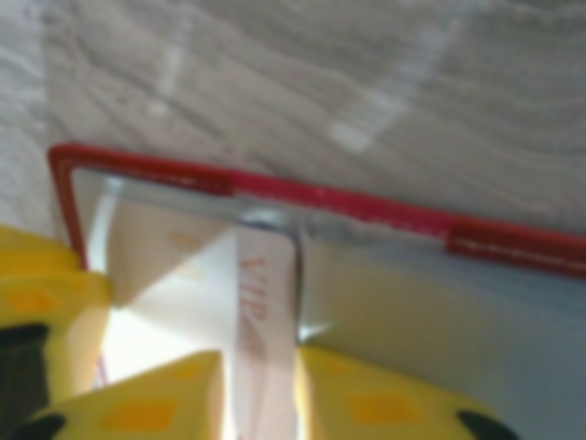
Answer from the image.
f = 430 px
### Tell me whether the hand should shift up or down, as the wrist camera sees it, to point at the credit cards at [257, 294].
up

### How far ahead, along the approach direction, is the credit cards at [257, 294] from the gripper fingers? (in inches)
0.2 inches

